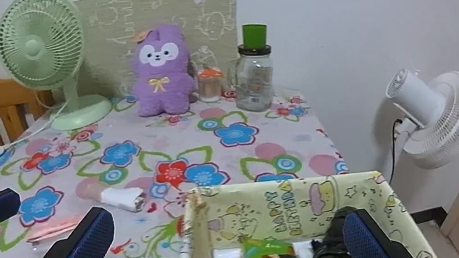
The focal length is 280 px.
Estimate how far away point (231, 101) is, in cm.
67.8
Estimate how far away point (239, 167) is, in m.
0.444
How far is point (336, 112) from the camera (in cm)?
79.2
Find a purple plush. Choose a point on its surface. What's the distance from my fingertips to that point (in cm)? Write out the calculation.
Where the fingertips would meet: at (230, 208), depth ≈ 12.9 cm
Purple plush: at (163, 86), depth ≈ 59.6 cm
Ahead = object depth − fingertip depth = 59.6 − 12.9 = 46.7 cm
Right of the fingertips ≈ -14.3 cm
Down from the fingertips ≈ -13.7 cm
Straight-line distance = √(ahead² + right² + down²) = √(46.7² + (-14.3)² + (-13.7)²) = 50.7 cm
